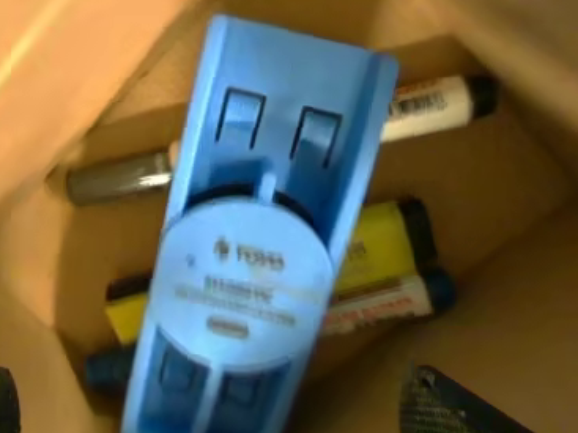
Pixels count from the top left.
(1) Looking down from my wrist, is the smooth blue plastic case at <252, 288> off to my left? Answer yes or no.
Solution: no
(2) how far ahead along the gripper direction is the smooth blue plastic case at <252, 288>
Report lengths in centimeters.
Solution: 5.2 centimetres
